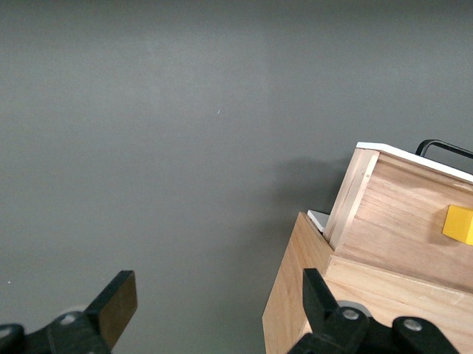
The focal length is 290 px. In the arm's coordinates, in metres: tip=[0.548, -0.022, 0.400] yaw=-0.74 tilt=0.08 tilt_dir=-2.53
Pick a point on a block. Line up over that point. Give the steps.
Block: at (457, 223)
Going straight down, the gripper lands at: (237, 177)
Error right in the image ~ 0.345 m
Error up in the image ~ -0.057 m
Image right, in the arm's axes = (cos(yaw), sin(yaw)) = (cos(-0.74), sin(-0.74)) = (0.738, -0.674)
Image up, in the arm's axes = (-sin(yaw), cos(yaw)) = (0.674, 0.738)
Move = error right * image right + error up * image up = 0.345 * (0.738, -0.674) + (-0.057) * (0.674, 0.738) = (0.216, -0.275) m
New position = tip + move = (0.548, -0.022) + (0.216, -0.275) = (0.764, -0.297) m
Distance to move = sqrt(0.216**2 + (-0.275)**2) = 0.350 m
Already lined up (within 0.02 m)? 0.350 >= 0.02, so no
